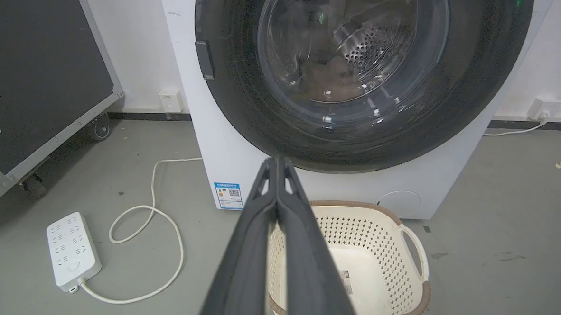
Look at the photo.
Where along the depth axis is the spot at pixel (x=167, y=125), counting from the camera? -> The spot at pixel (x=167, y=125) sits about 45.2 inches away.
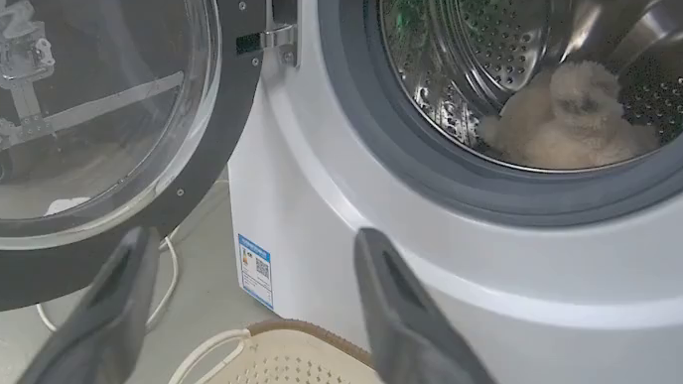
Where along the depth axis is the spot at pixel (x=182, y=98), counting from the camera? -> The spot at pixel (x=182, y=98) sits about 17.7 inches away.
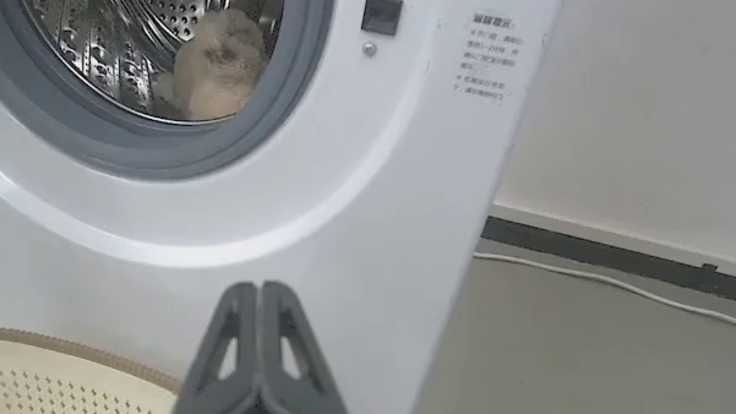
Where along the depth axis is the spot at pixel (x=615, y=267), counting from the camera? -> The spot at pixel (x=615, y=267) sits about 41.3 inches away.
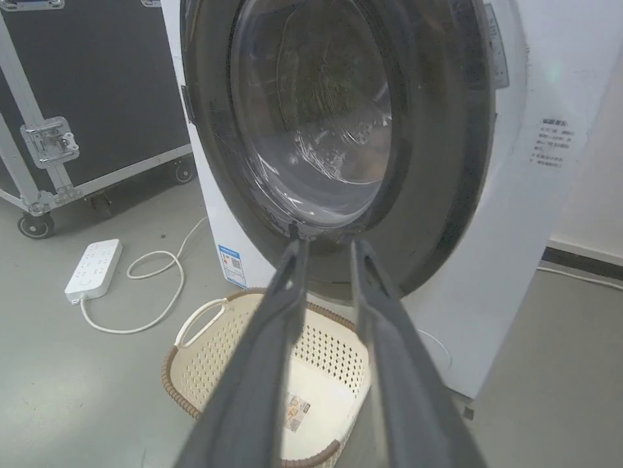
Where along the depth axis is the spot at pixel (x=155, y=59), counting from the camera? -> The spot at pixel (x=155, y=59) sits about 44.0 inches away.
